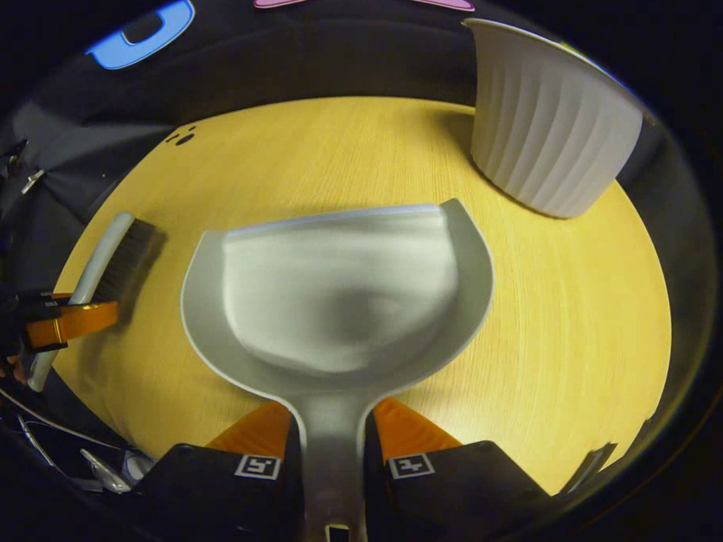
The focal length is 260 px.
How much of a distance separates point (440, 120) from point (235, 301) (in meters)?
0.436

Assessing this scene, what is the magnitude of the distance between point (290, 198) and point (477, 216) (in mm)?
207

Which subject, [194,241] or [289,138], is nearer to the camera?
[194,241]

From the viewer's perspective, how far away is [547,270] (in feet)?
0.677

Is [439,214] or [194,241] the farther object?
[194,241]

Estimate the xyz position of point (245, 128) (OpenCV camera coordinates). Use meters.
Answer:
(-0.219, -0.327, 0.393)

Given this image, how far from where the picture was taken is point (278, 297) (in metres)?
0.174

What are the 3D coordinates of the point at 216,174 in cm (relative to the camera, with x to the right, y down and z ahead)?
(-21.8, -17.4, 32.1)

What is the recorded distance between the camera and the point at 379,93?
412mm

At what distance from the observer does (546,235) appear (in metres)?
0.227

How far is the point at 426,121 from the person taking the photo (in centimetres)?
35.0

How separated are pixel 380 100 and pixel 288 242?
0.446 metres

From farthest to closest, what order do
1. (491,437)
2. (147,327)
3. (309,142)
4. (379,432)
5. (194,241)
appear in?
(309,142), (194,241), (147,327), (491,437), (379,432)

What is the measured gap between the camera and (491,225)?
23.7 cm

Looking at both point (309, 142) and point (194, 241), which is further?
point (309, 142)

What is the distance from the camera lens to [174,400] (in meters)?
0.165

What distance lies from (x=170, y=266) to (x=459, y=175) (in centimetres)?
37.4

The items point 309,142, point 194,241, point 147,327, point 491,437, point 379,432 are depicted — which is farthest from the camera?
point 309,142

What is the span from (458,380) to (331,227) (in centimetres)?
16.3

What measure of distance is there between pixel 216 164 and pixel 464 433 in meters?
0.499

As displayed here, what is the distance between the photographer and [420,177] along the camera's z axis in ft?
0.905

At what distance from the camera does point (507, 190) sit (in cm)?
25.0

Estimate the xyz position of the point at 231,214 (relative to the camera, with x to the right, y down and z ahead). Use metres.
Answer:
(-0.155, -0.080, 0.272)
